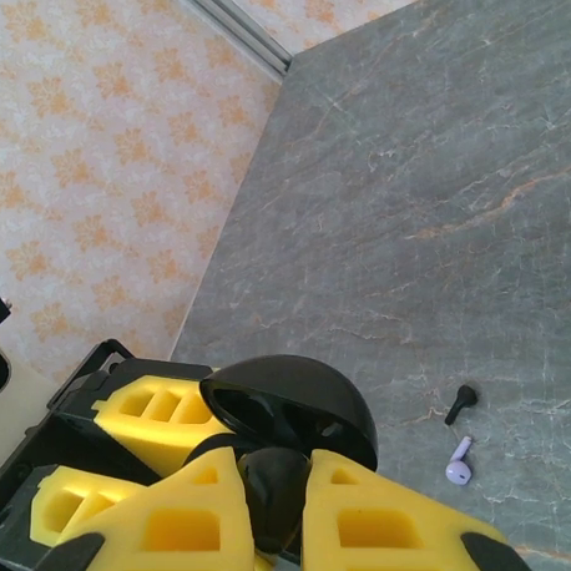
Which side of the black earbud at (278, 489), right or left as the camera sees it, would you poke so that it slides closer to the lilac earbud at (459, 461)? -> left
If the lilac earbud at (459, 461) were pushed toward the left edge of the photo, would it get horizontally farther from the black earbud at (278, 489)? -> no
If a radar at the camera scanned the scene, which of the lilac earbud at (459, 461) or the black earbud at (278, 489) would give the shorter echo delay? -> the black earbud
